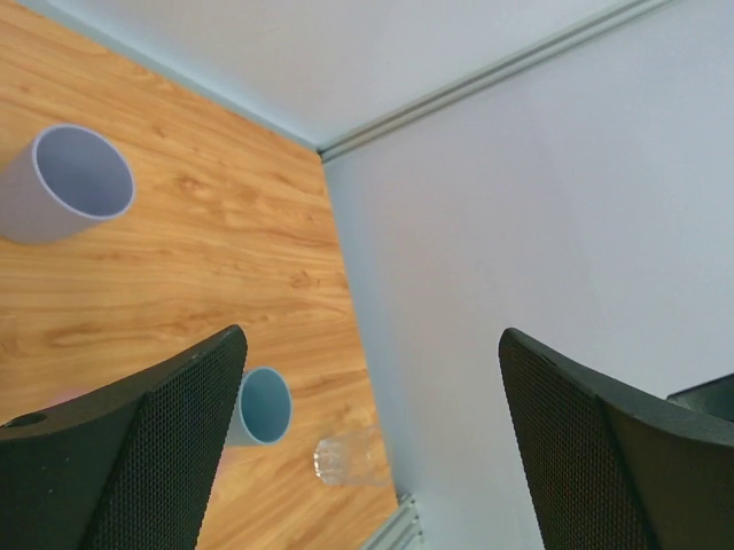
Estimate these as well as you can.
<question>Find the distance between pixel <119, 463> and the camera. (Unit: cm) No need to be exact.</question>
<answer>8 centimetres.</answer>
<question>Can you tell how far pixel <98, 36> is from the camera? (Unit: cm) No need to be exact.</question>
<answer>53 centimetres.</answer>
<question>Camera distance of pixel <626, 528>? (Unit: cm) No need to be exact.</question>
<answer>8 centimetres.</answer>
